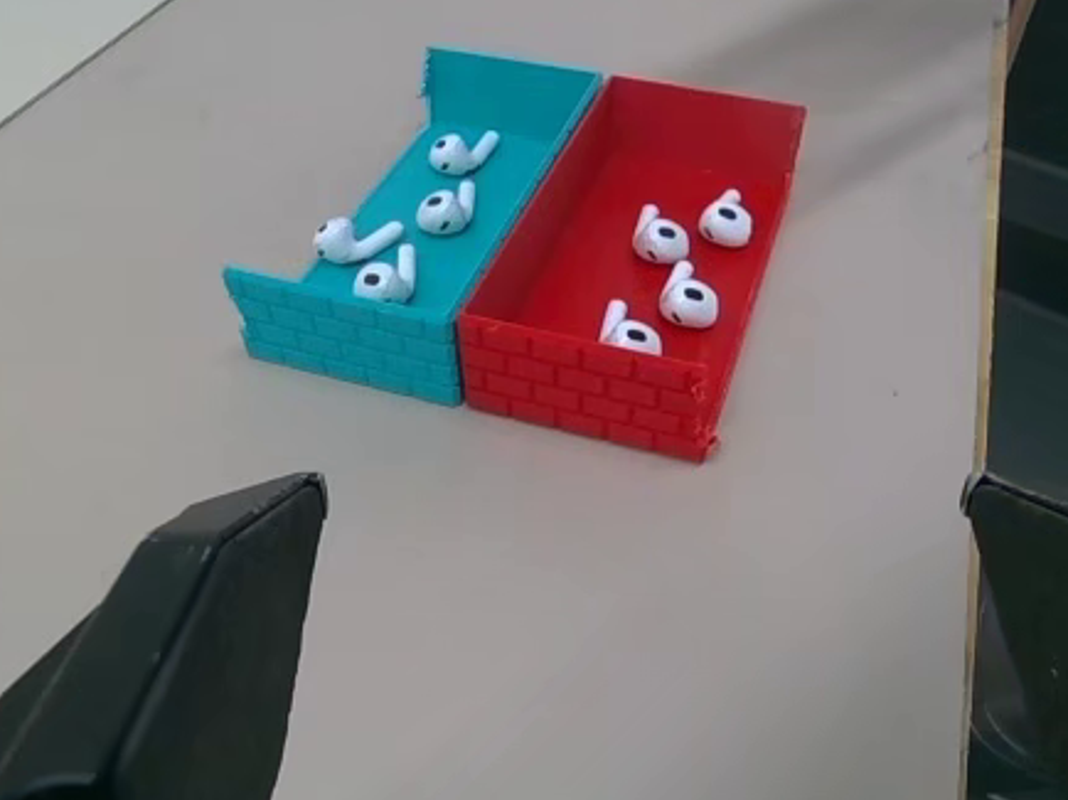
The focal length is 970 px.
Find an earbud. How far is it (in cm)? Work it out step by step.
Location: (338, 244)
Opposite edges: (313, 241), (397, 241)
Size in the image = 397 - 313 = 84 px
True size ~ 2.7 cm
Depth = focal length * true size / size in the image = 970 * 2.7 / 84 = 31.2 cm
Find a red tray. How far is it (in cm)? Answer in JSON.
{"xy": [665, 146], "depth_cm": 35.4}
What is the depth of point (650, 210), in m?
0.326
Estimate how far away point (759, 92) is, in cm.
39.4
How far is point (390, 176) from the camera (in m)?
0.351
